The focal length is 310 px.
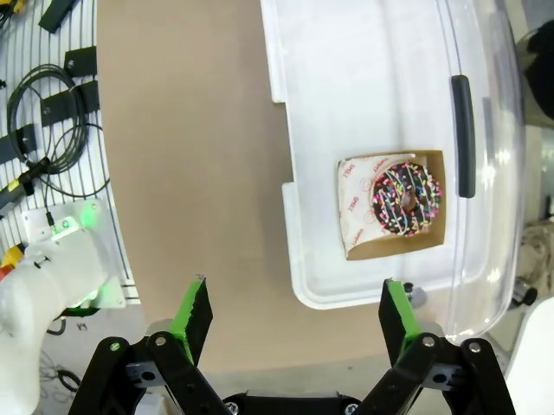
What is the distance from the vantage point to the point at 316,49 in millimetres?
354

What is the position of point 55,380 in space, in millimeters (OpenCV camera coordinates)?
(-1595, 1197, 1620)

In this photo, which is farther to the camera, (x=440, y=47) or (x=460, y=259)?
(x=460, y=259)

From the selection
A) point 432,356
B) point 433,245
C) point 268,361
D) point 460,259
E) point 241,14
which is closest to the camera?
point 432,356

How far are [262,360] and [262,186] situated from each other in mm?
276

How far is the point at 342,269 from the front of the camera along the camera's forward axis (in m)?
0.42

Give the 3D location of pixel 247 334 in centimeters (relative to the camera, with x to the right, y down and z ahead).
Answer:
(-4.7, 18.3, 45.2)

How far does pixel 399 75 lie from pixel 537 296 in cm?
111.8

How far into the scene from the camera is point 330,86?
367 mm

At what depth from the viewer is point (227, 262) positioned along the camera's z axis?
42.5 cm

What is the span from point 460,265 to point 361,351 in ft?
0.68

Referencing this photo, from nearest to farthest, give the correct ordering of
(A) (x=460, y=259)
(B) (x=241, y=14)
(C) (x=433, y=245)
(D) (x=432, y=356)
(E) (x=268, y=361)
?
1. (D) (x=432, y=356)
2. (B) (x=241, y=14)
3. (C) (x=433, y=245)
4. (A) (x=460, y=259)
5. (E) (x=268, y=361)

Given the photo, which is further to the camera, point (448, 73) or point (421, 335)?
point (448, 73)

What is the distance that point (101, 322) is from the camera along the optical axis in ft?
4.87

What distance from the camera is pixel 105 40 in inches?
13.85

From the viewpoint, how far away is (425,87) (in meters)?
0.36

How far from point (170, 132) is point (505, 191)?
19.34 inches

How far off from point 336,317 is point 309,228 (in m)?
0.15

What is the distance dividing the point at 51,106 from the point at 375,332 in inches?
28.66

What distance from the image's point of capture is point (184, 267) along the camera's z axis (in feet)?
1.40

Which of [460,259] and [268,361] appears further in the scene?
[268,361]

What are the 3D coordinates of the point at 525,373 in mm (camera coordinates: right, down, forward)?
(594, 383, 517)

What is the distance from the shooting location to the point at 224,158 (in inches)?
15.49
